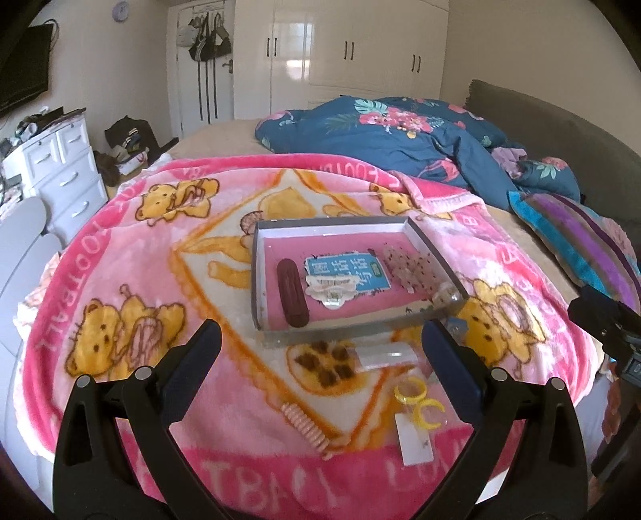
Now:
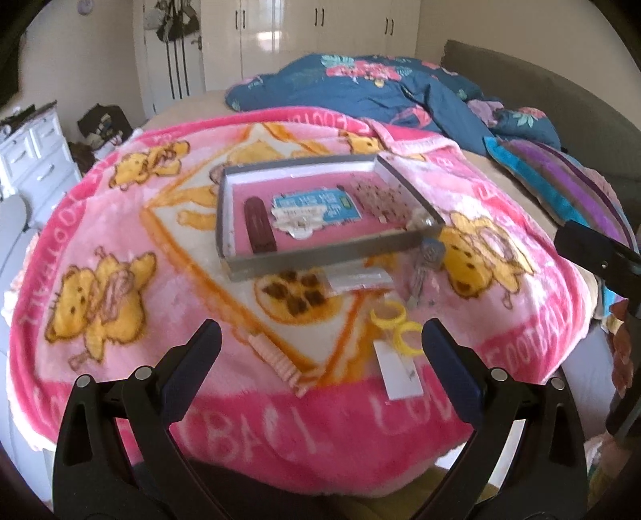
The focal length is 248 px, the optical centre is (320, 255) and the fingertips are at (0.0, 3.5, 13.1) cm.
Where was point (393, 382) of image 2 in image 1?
[409, 451]
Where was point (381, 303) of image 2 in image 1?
[405, 380]
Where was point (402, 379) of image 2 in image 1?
[417, 448]
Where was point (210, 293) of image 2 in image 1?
[242, 357]
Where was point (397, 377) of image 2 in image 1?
[413, 447]
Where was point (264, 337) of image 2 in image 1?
[297, 407]
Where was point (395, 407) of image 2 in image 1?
[407, 470]
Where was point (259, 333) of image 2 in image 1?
[292, 404]
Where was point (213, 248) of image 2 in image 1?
[245, 309]
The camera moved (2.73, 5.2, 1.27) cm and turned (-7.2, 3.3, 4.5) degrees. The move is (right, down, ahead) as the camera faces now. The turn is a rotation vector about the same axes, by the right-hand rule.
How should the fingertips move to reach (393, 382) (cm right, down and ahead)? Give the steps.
Same point in image 1: (409, 451)
Lens distortion: too large to triangulate
Depth ~ 19.3 cm
Right of the camera ~ 6.5 cm
Down from the camera ~ 11.4 cm
From the fingertips = (right, down, depth) - fingertips = (6.5, 11.4, 19.3) - (0.0, 3.5, 13.1) = (6.5, 7.9, 6.2) cm
Is that point where the fingertips would close? no
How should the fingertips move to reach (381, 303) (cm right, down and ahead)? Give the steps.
Same point in image 1: (405, 380)
Lens distortion: too large to triangulate
Depth ~ 25.6 cm
Right of the camera ~ 6.6 cm
Down from the camera ~ 5.2 cm
From the fingertips = (right, down, depth) - fingertips = (6.6, 5.2, 25.6) - (0.0, 3.5, 13.1) = (6.6, 1.7, 12.5) cm
Is that point where the fingertips would close? no
